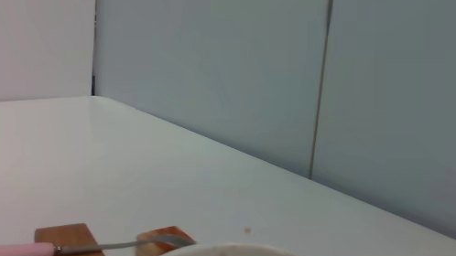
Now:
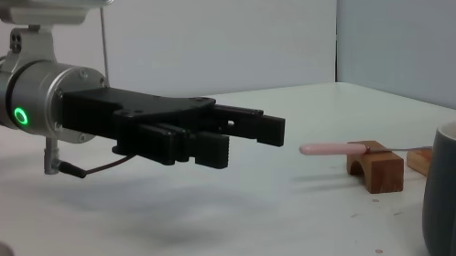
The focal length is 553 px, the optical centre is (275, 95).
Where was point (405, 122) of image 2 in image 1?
[161, 165]
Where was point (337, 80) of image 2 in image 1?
[94, 93]
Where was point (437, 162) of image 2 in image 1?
out of view
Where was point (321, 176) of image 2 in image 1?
out of view
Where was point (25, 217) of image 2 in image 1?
out of view
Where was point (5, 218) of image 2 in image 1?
out of view
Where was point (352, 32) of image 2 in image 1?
[114, 35]
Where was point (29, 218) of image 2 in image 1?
out of view
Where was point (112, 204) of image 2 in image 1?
out of view
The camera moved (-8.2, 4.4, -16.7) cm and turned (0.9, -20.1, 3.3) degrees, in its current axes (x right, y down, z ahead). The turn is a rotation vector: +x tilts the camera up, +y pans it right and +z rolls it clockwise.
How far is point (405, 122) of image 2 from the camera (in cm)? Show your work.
In image 1: (161, 165)
Lens distortion: small
With the camera's turn undone = (161, 165) rotated by (-0.9, 20.1, -3.3) degrees = (362, 174)
Parallax in y = 174 - 122 = 52 px
Pixels from centre = 174 - 95 = 79 px
Depth = (focal length * move down - pixels from centre * move ahead) / parallax = (553 * 4.4 - 79 * (-16.7)) / 52 = (2433.2 - (-1319.3)) / 52 = 3752.5 / 52 = 72.2 cm
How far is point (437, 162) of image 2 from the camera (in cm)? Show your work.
In image 1: out of view, so can't triangulate
Estimated depth ≈ 33.6 cm
